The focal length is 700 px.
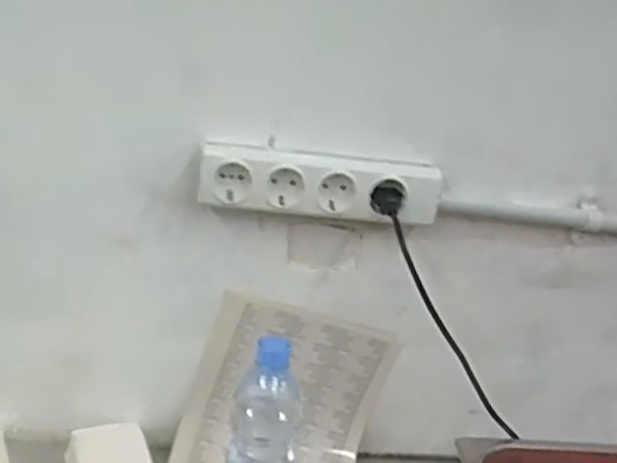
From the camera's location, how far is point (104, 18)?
76.5 centimetres

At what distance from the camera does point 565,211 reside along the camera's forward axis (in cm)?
74.8

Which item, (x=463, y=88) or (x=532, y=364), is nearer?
(x=463, y=88)

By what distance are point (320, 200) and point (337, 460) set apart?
338mm

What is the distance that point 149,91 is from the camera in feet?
2.613

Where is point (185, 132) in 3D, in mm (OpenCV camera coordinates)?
(-142, -114, 811)

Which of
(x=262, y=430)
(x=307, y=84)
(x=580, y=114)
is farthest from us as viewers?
(x=307, y=84)

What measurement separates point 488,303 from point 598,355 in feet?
0.506

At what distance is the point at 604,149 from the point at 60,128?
1.909ft

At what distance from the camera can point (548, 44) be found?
67.3cm

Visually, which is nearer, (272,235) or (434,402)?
(272,235)

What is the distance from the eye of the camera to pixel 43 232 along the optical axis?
80.0 cm

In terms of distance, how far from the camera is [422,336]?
79.2 centimetres

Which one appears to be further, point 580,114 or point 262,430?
point 580,114

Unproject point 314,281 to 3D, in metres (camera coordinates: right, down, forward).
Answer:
(0.006, 0.054, 0.759)

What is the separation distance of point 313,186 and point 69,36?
1.078 feet

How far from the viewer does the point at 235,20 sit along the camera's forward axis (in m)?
0.777

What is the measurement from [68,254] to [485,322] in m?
0.489

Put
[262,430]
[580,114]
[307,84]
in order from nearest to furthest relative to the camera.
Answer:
[262,430], [580,114], [307,84]

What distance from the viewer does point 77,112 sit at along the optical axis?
0.785 metres

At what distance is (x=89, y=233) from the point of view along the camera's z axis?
32.10 inches

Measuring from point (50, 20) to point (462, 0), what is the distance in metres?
0.431

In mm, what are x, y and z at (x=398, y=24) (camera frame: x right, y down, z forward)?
(92, -212, 727)
